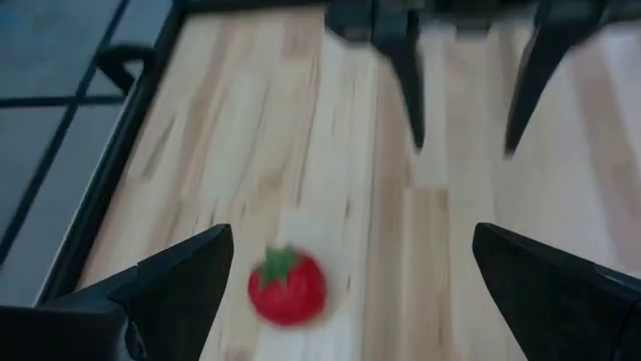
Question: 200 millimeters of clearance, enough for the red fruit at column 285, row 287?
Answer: yes

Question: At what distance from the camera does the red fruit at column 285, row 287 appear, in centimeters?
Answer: about 26.2 centimeters

